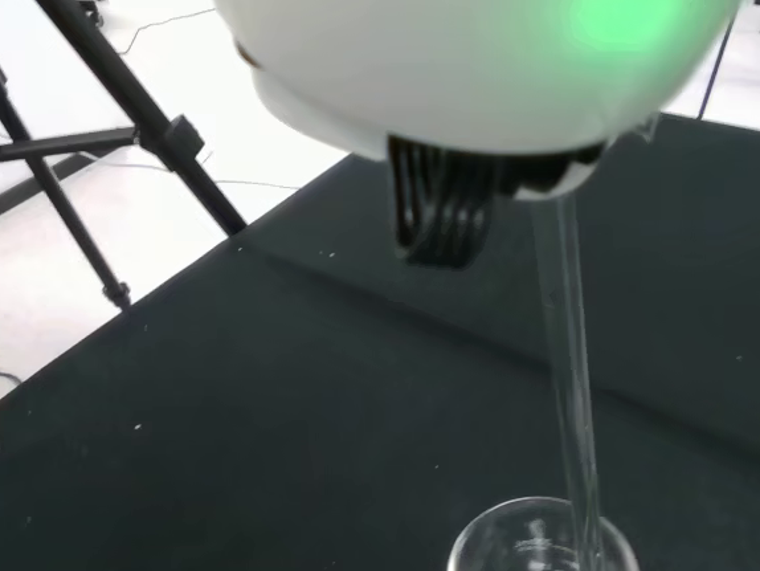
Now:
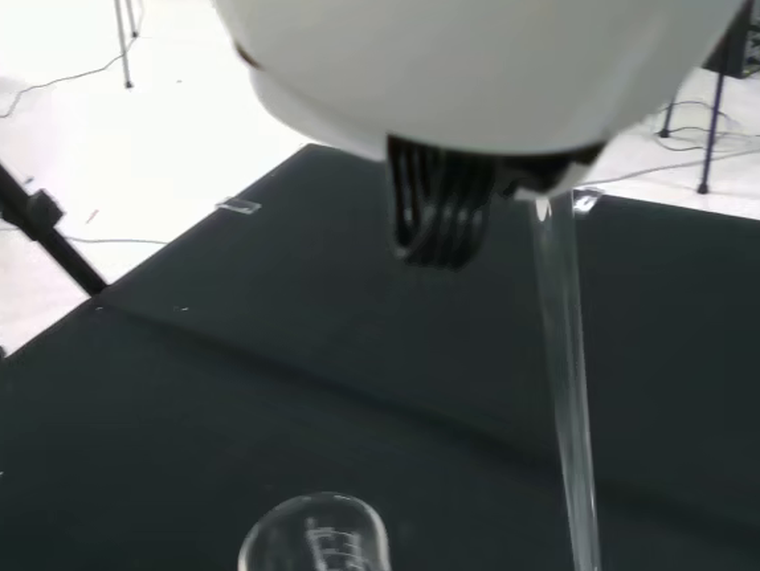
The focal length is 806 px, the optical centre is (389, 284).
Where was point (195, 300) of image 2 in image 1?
[343, 243]
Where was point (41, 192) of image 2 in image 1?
[182, 118]
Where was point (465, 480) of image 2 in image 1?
[682, 476]
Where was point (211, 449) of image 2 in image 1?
[370, 414]
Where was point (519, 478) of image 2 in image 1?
[753, 480]
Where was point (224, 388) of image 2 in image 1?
[381, 345]
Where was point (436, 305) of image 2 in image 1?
[624, 262]
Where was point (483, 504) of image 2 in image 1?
[709, 508]
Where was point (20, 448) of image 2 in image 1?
[161, 397]
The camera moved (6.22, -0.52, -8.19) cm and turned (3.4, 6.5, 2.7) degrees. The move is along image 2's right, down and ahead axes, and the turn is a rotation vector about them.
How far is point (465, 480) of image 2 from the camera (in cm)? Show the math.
Match in image 1: (682, 476)
Lens distortion: small
Corrected for the turn = (682, 476) rotated by (-3.4, -6.5, -2.7) degrees = (595, 508)
Shift in x = 595 - 465 = 130 px
Pixels from centre = 595 - 389 = 206 px
Depth = (focal length × move right - pixels from centre × move ahead) / shift = (806 × 6.22 - 206 × (-8.19)) / 130 = (5013.32 - (-1687.14)) / 130 = 6700.46 / 130 = 51.5 cm
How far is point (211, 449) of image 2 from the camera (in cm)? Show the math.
Match in image 1: (370, 414)
Lens distortion: small
Corrected for the turn = (370, 414) rotated by (-3.4, -6.5, -2.7) degrees = (285, 468)
Shift in x = 285 - 211 = 74 px
Pixels from centre = 285 - 389 = -104 px
Depth = (focal length × move right - pixels from centre × move ahead) / shift = (806 × 6.22 - (-104) × (-8.19)) / 74 = (5013.32 - 851.76) / 74 = 4161.56 / 74 = 56.2 cm
